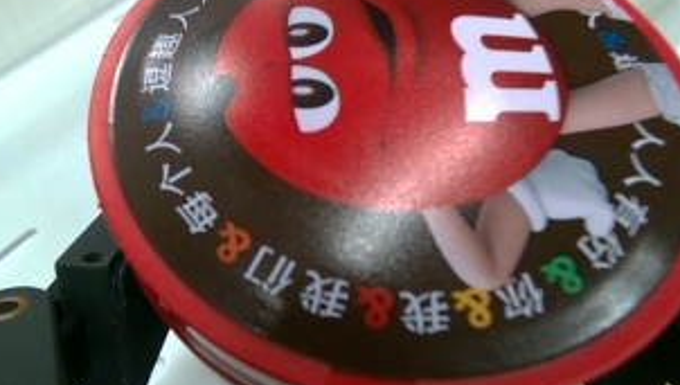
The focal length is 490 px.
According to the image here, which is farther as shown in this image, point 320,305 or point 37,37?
point 37,37

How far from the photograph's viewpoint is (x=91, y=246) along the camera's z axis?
0.241 ft

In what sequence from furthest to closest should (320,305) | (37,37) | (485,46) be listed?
(37,37), (485,46), (320,305)

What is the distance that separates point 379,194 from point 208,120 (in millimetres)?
25

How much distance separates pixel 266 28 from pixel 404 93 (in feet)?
0.077

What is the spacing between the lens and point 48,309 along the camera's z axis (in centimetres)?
6.6

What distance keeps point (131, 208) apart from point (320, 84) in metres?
0.031

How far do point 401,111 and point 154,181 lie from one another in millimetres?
35

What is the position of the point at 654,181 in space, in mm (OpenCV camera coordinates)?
(41, -1, 68)

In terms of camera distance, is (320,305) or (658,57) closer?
(320,305)

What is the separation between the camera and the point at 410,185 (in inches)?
2.51

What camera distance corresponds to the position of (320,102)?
2.70 inches

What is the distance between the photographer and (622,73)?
7.6cm

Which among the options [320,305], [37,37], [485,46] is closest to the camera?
[320,305]

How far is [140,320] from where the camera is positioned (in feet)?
0.259

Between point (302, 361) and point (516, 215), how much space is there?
0.032 metres

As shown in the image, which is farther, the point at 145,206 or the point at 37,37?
the point at 37,37

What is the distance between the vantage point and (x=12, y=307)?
0.068 metres

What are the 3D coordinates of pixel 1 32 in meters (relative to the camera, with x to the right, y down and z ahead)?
(-0.130, -0.062, 0.176)

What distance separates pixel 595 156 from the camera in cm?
6.8

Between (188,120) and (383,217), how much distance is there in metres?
0.030

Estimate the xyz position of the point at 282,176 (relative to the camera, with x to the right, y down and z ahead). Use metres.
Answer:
(-0.007, -0.002, 0.063)

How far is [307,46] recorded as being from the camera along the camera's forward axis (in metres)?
0.073
